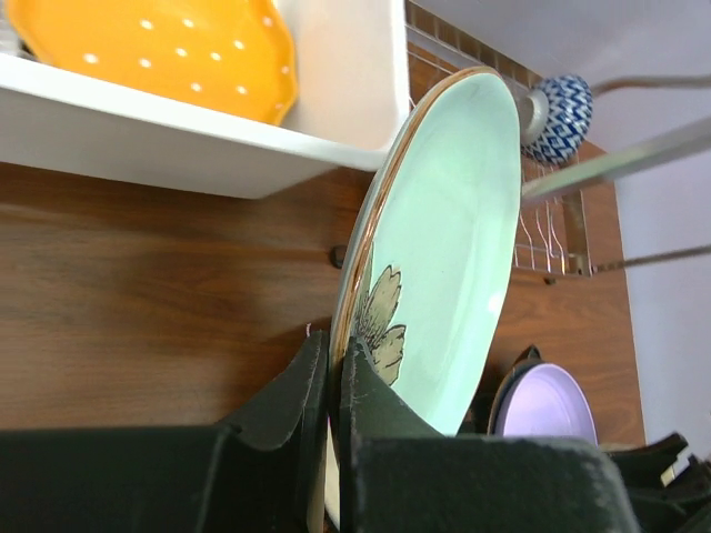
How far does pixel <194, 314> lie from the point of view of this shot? about 34.1cm
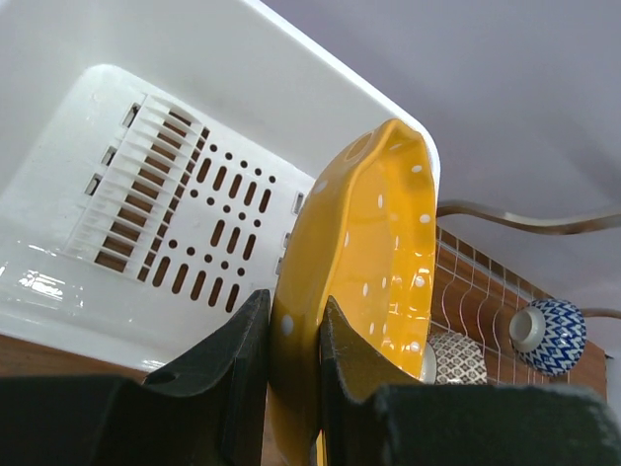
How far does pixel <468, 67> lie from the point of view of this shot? about 34.2cm
